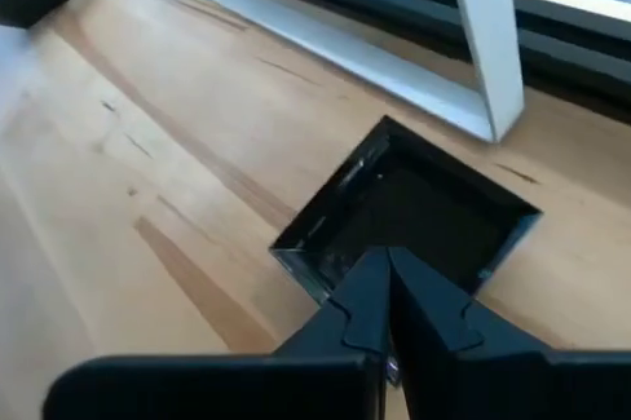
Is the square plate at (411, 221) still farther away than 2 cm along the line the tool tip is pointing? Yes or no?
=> Yes
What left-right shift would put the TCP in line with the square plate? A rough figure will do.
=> 1 cm right
